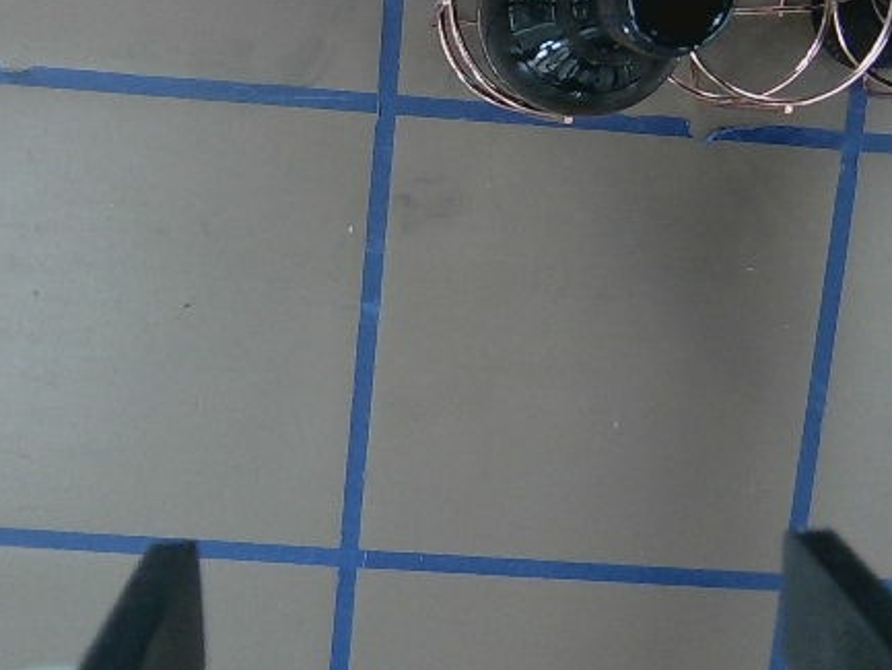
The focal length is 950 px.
**Question:** Along the approach direction, how far is the bottle at [608, 9] past the fingertips, in millimeters? No need to be exact.
**Answer:** 88

**Question:** Which way is the bottle at [608, 9], left or right of the gripper jaws?
**Answer:** right

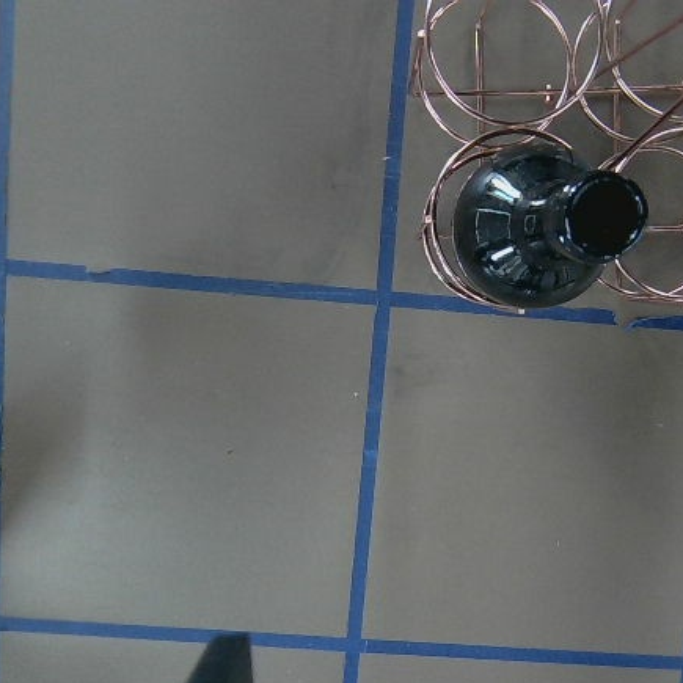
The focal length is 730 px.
**Question:** Along the approach direction, how far is the bottle at [534, 197] past the fingertips, in millimeters? No need to be exact.
**Answer:** 133

**Question:** Which way is the bottle at [534, 197], left or right of the gripper jaws?
**Answer:** right

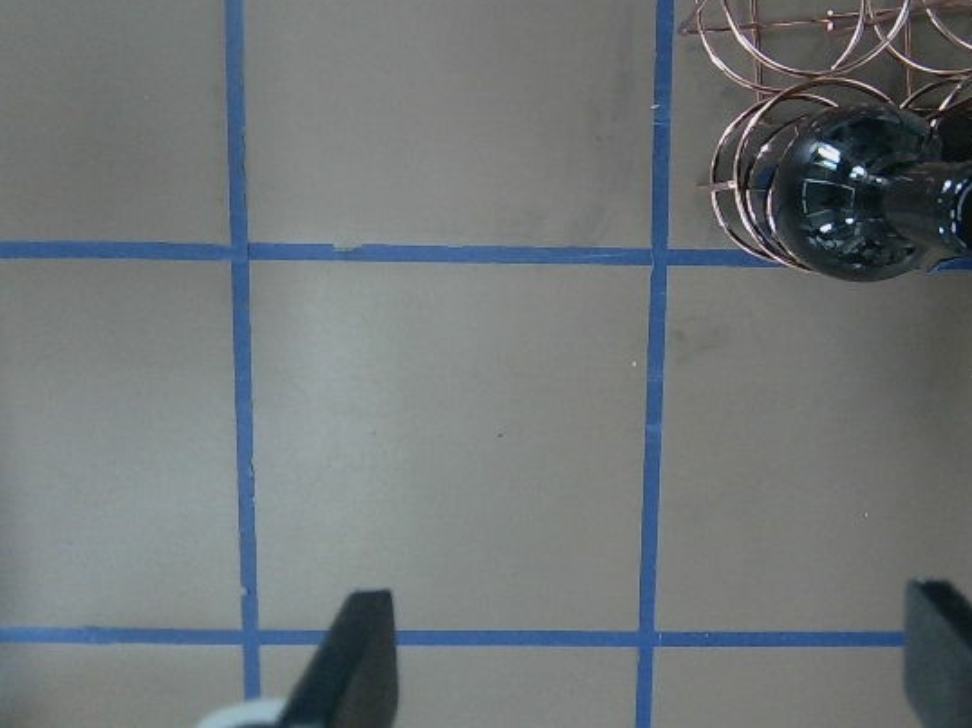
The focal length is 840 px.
**Question:** Along the approach direction, how far is the bottle at [864, 199] past the fingertips, in millimeters? No need to be exact.
**Answer:** 153

**Question:** Which way is the bottle at [864, 199], left or right of the gripper jaws?
**Answer:** right

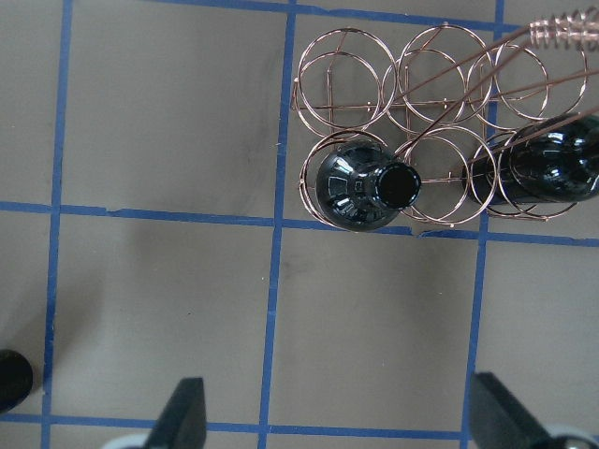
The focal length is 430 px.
**Question:** Along the approach direction, how far is the bottle at [357, 172] past the fingertips, in millimeters? No need to be exact.
**Answer:** 151

**Question:** Which way is the bottle at [357, 172], left or right of the gripper jaws?
**Answer:** right

